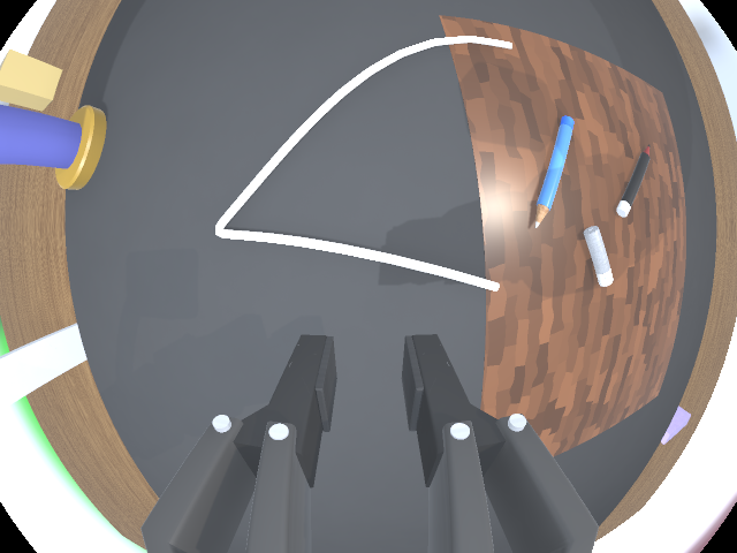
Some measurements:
> The battery @ (x=599, y=256): less than 70 millimetres from camera? Answer in JSON.
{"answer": false}
> How far is the marker @ (x=554, y=168) from where the picture was taken, in mm? Answer in JSON.
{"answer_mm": 148}
> Work out how far pixel (x=413, y=456) is from the camera's viewpoint. I need it in mm. Answer in JSON.
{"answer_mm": 197}
> What is the distance between the camera and pixel (x=609, y=242), in mm? Answer in JSON.
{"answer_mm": 167}
